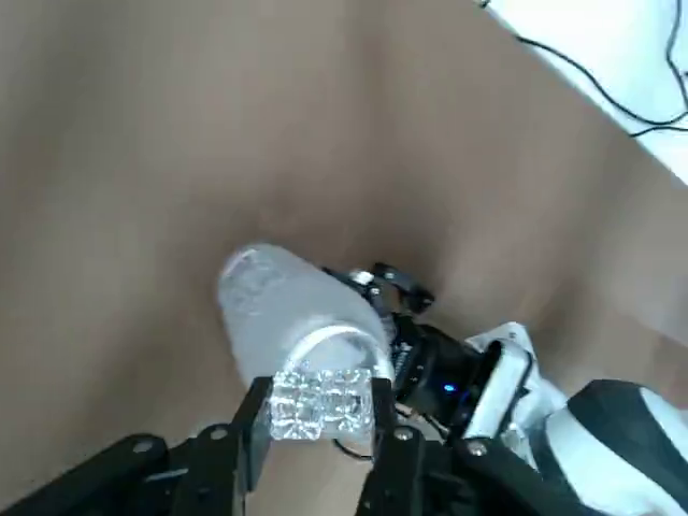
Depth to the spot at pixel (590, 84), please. around 56.6 cm
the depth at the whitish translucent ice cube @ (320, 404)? around 14.7 cm
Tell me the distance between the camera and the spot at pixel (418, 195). around 48.9 cm
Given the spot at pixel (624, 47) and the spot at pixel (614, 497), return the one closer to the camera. the spot at pixel (614, 497)
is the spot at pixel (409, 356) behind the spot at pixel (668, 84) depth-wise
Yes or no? no
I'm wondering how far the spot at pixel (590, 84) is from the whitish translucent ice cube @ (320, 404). around 61.7 cm
